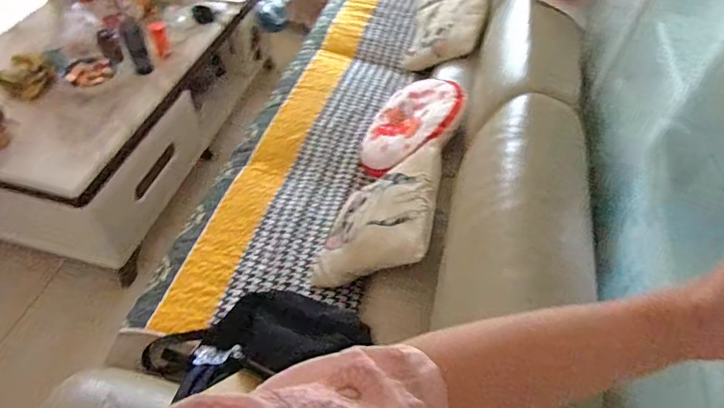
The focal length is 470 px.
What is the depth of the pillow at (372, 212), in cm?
121.7
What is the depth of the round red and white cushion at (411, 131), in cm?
143.0
